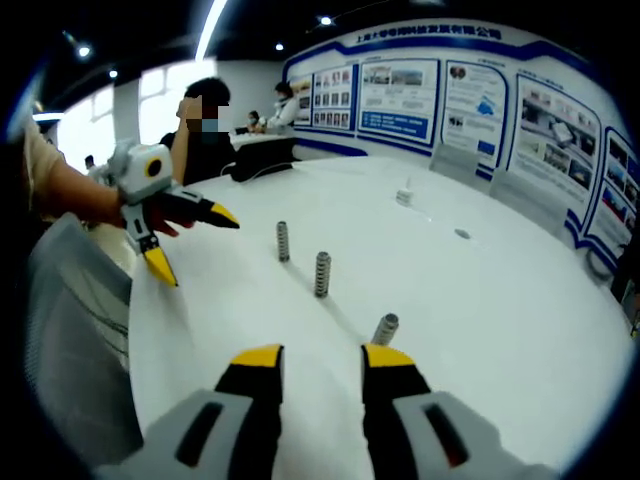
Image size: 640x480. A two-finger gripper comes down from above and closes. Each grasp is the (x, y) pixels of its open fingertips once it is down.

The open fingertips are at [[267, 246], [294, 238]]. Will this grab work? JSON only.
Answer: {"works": true}

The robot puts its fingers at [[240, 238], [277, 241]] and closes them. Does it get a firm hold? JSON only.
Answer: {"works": false, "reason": "finger_hits_object"}

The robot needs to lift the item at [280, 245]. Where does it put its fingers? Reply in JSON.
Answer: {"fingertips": [[263, 242], [304, 244]]}

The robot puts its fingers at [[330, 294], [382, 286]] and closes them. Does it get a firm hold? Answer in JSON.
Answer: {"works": false, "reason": "misses"}

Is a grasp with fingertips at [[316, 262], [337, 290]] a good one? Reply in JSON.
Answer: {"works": true}

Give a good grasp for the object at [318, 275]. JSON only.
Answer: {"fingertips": [[314, 265], [330, 289]]}

